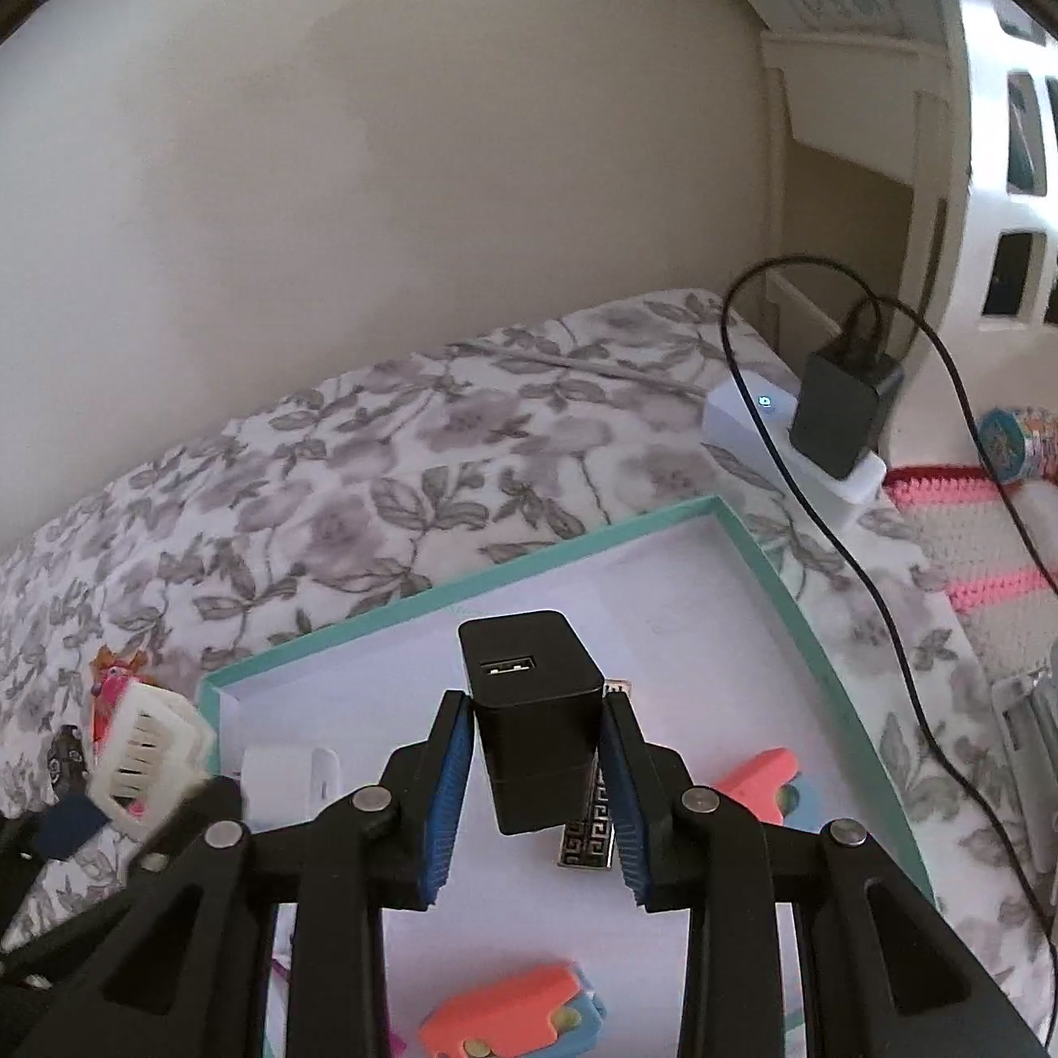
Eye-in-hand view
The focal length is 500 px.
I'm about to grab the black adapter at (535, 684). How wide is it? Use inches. roughly 1.1 inches
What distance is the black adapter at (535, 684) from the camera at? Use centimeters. roughly 11.5 centimeters
